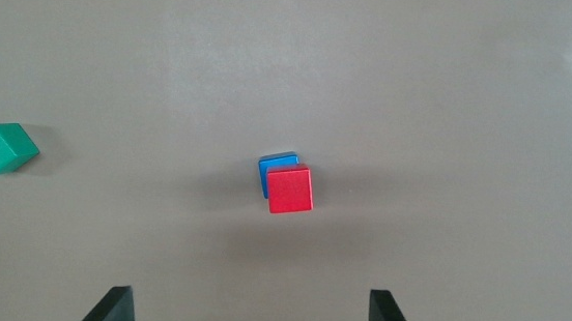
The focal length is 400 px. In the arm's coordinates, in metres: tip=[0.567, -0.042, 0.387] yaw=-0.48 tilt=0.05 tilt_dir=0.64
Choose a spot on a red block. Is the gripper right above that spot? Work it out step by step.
Red block: pixel (289, 181)
Where the gripper would land: (264, 179)
Offset right in the image ≈ 0.028 m
Offset up in the image ≈ 0.004 m
Image right, in the arm's axes = (cos(yaw), sin(yaw)) = (cos(-0.48), sin(-0.48)) = (0.887, -0.462)
Image up, in the arm's axes = (-sin(yaw), cos(yaw)) = (0.462, 0.887)
Move = offset right · image right + offset up · image up = 0.028 · (0.887, -0.462) + 0.004 · (0.462, 0.887) = (0.027, -0.009) m
New position = tip + move = (0.567, -0.042) + (0.027, -0.009) = (0.594, -0.051) m
Length of the move = √(0.027² + (-0.009)²) = 0.028 m
Lined up (within 0.02 m)? 0.028 ≥ 0.02, so no
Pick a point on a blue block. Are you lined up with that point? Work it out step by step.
Blue block: pixel (280, 159)
Where the gripper would land: (264, 179)
Offset right in the image ≈ 0.019 m
Offset up in the image ≈ 0.024 m
Image right, in the arm's axes = (cos(yaw), sin(yaw)) = (cos(-0.48), sin(-0.48)) = (0.887, -0.462)
Image up, in the arm's axes = (-sin(yaw), cos(yaw)) = (0.462, 0.887)
Move = offset right · image right + offset up · image up = 0.019 · (0.887, -0.462) + 0.024 · (0.462, 0.887) = (0.028, 0.013) m
New position = tip + move = (0.567, -0.042) + (0.028, 0.013) = (0.595, -0.029) m
Length of the move = √(0.028² + 0.013²) = 0.031 m
Lined up (within 0.02 m)? 0.031 ≥ 0.02, so no
